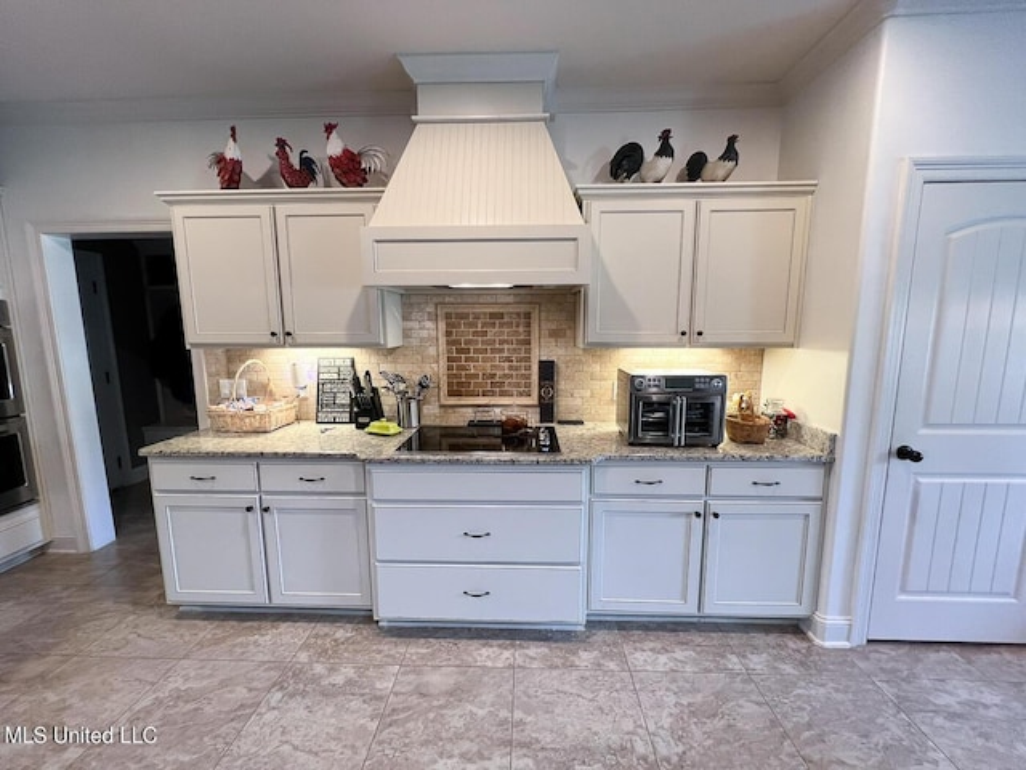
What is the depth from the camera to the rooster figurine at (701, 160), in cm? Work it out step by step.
Edge pixels: (678, 179), (738, 150)
Physical span across the view: about 33.2 cm
Span in the image = sqrt((738 - 678)^2 + (179 - 150)^2) = 67 px
Focal length: about 460 px
Depth = focal length * physical span / span in the image = 460 * 33.2 / 67 = 227.9 cm
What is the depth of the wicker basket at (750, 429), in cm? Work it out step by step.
Edge pixels: (725, 428), (769, 428)
Physical span across the view: about 21.5 cm
Span in the image = 769 - 725 = 44 px
Depth = focal length * physical span / span in the image = 460 * 21.5 / 44 = 224.8 cm
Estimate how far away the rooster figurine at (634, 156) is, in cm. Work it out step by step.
Edge pixels: (610, 160), (673, 160)
Physical span across the view: about 31.7 cm
Span in the image = 673 - 610 = 63 px
Depth = focal length * physical span / span in the image = 460 * 31.7 / 63 = 231.5 cm
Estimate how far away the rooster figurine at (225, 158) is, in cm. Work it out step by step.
Edge pixels: (231, 125), (231, 189)
Physical span across the view: about 32.8 cm
Span in the image = 189 - 125 = 64 px
Depth = focal length * physical span / span in the image = 460 * 32.8 / 64 = 235.7 cm
